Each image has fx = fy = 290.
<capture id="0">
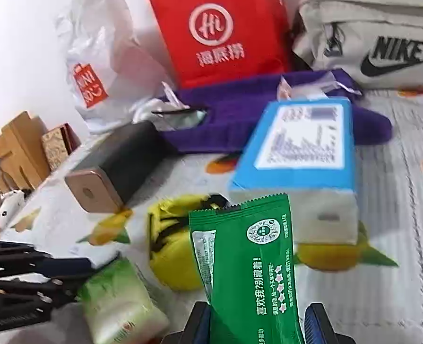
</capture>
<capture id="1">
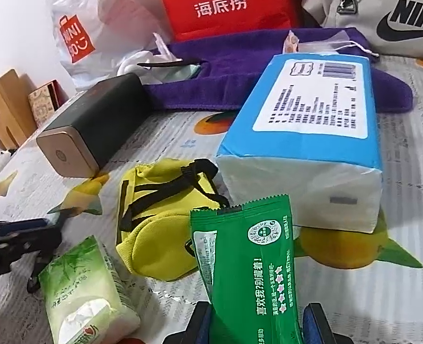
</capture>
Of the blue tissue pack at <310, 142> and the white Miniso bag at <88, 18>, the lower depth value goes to the blue tissue pack.
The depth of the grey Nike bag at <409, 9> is 307 millimetres.
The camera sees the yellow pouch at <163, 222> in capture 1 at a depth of 157 millimetres.
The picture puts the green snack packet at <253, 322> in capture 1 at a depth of 98 millimetres.
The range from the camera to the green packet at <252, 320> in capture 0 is 100 millimetres.
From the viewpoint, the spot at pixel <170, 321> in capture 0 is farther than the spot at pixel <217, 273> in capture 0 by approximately 66 millimetres.
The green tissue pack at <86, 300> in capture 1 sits 144 millimetres from the camera.
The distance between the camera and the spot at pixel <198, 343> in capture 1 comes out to 81 millimetres.
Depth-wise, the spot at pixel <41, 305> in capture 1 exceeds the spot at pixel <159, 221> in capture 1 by 30 millimetres.
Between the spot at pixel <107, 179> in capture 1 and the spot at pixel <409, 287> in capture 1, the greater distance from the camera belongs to the spot at pixel <107, 179> in capture 1.
